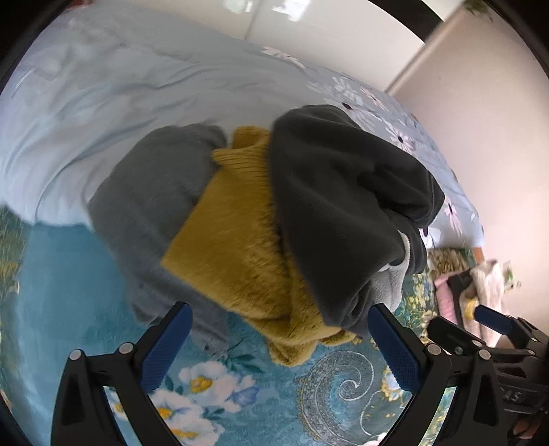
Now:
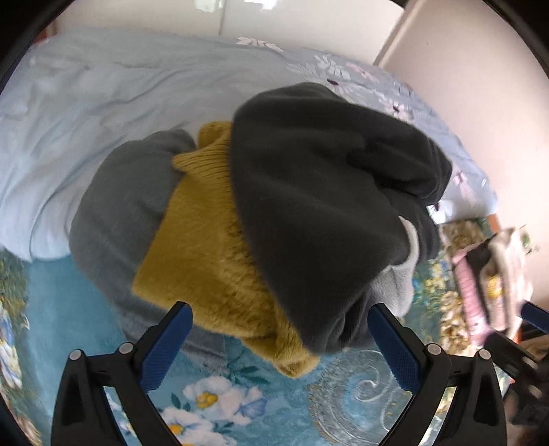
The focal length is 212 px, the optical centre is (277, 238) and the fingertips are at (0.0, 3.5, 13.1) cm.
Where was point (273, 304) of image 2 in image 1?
[290, 289]
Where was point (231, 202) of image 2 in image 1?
[266, 198]
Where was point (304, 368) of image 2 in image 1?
[300, 358]
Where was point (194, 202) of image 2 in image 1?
[228, 194]
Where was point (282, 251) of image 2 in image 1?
[309, 243]
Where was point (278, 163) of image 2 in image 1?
[309, 174]
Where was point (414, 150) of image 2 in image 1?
[414, 180]
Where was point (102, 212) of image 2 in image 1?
[136, 185]
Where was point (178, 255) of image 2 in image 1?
[209, 236]
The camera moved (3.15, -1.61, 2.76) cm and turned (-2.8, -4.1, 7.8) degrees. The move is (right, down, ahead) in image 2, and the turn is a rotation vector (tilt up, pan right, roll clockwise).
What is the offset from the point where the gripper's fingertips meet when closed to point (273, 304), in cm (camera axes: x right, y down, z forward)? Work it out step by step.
Same point in image 1: (290, 289)
Lens distortion: small
Without the rotation = (290, 289) rotated by (2.8, 4.1, -7.8) degrees = (311, 275)
Shift in x = 311 - 273 = 38 px
Pixels from centre = 311 - 277 = 34 px
Depth = (focal length * move right - pixels from centre * move ahead) / shift = (212 * 3.15 - 34 * 2.76) / 38 = (667.8 - 93.84) / 38 = 573.96 / 38 = 15.1 cm
Right of the camera: about -0.3 cm
Down from the camera: about 4.9 cm
Offset = (right, down, depth) - fingertips = (-0.3, 4.9, 15.1) - (0.0, 3.5, 13.1) = (-0.3, 1.4, 2.0) cm
Would the fingertips close on that exact spot? no
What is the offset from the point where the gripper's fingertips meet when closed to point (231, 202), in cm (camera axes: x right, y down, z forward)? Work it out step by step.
Same point in image 1: (266, 198)
Lens distortion: small
Without the rotation = (266, 198) rotated by (2.8, 4.1, -7.8) degrees = (275, 188)
Shift in x = 275 - 231 = 44 px
Pixels from centre = 275 - 277 = -2 px
Depth = (focal length * move right - pixels from centre * move ahead) / shift = (212 * 3.15 - (-2) * 2.76) / 44 = (667.8 - (-5.52)) / 44 = 673.32 / 44 = 15.3 cm
Right of the camera = (x - centre x) * depth / focal length = (231 - 277) * 15.3 / 212 = -3.3 cm
Down from the camera = (y - centre y) * depth / focal length = (202 - 238) * 15.3 / 212 = -2.6 cm
Offset = (right, down, depth) - fingertips = (-3.3, -2.6, 15.3) - (0.0, 3.5, 13.1) = (-3.3, -6.1, 2.2) cm
Would the fingertips close on that exact spot? no
